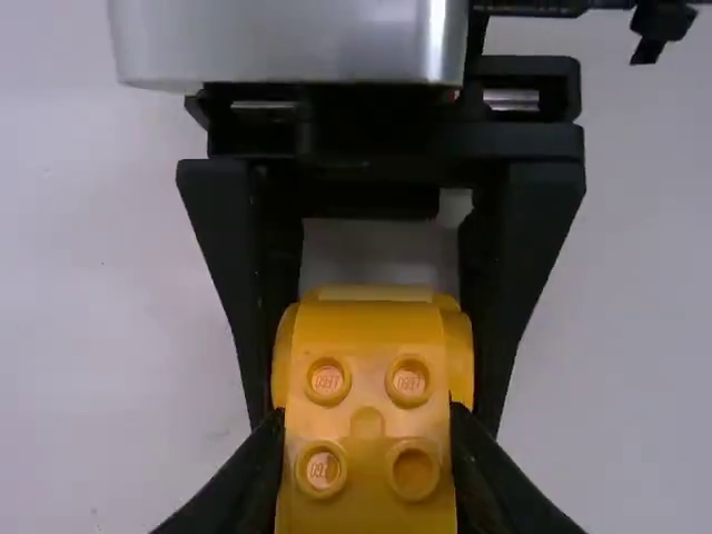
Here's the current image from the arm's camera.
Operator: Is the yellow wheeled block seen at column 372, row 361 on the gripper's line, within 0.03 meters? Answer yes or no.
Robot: yes
